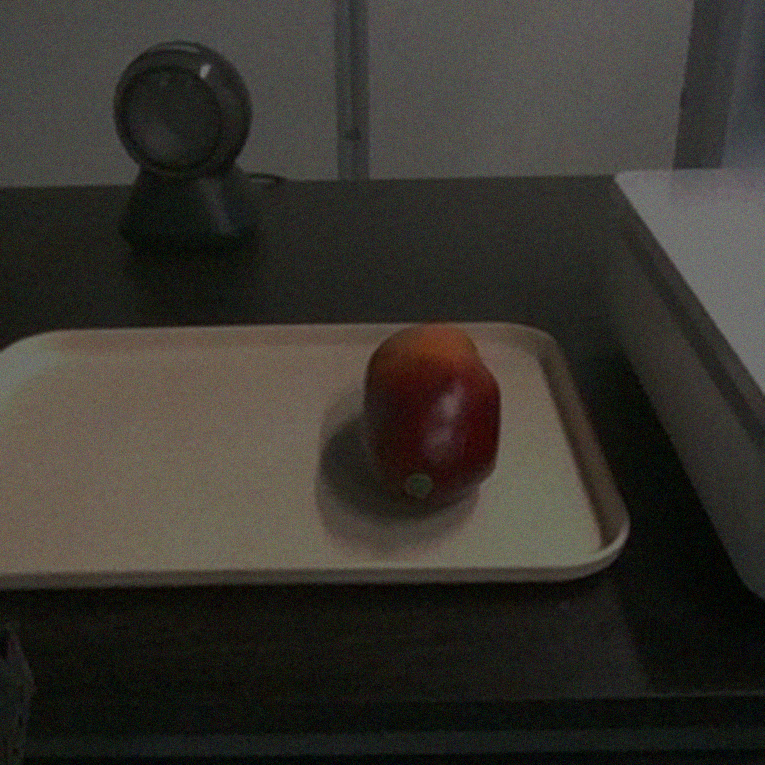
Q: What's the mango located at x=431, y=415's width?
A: It measures about 5.6 cm.
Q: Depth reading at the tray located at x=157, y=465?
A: The camera is 48.8 cm from the tray located at x=157, y=465.
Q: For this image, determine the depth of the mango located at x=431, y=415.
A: Maybe 42.6 cm.
